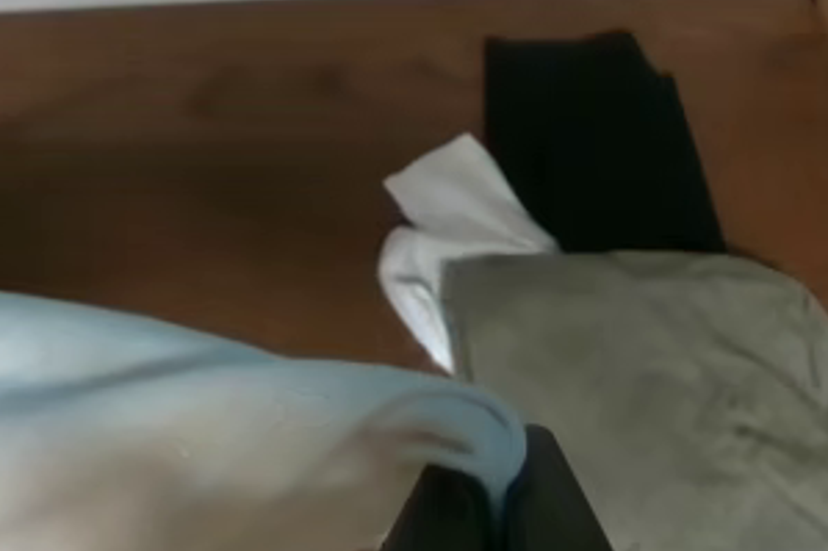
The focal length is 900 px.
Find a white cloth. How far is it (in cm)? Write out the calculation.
Position in the image: (455, 195)
Endpoints: (389, 297), (517, 200)
Span in pixels = sqrt((517 - 389)**2 + (297 - 200)**2) = 161 px
Actual span ~ 11.7 cm
Depth = focal length * actual span / span in pixels = 900 * 11.7 / 161 = 65.4 cm
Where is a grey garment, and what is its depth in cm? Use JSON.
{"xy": [668, 355], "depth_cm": 56.5}
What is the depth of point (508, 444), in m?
0.090
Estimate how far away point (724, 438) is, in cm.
54.1
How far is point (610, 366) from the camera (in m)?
0.556
